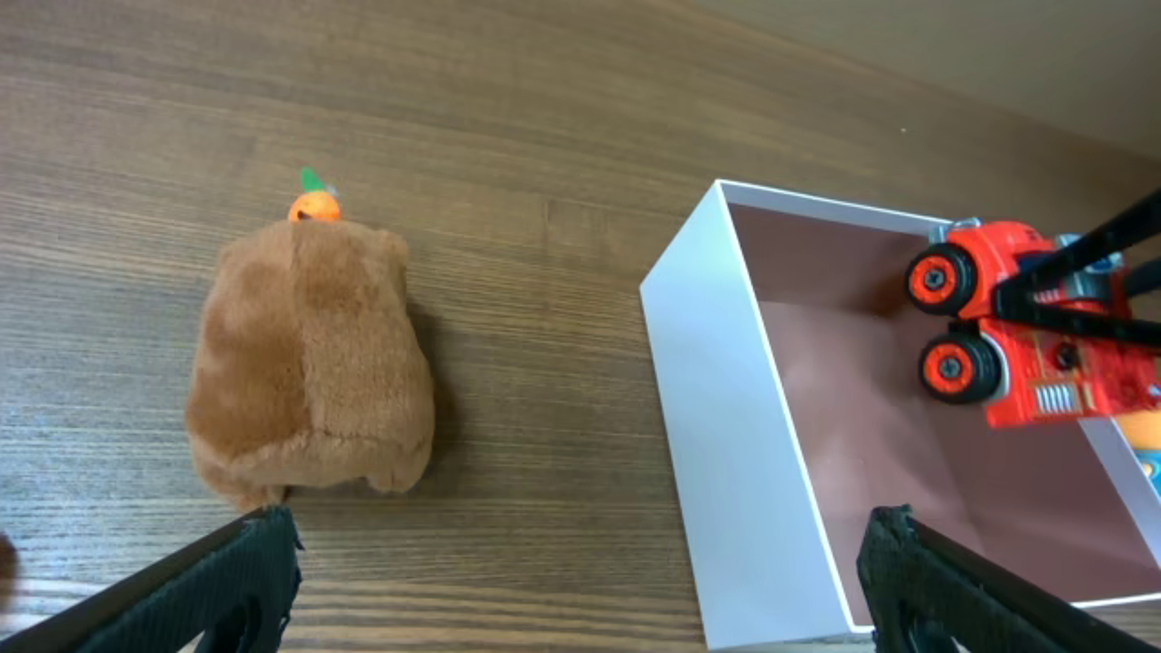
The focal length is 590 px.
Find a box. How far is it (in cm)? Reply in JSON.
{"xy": [744, 452], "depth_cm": 23.6}
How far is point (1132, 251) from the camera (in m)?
0.524
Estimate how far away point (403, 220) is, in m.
0.315
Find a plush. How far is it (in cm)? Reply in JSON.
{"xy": [311, 363], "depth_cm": 17.8}
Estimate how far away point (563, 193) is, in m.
0.363
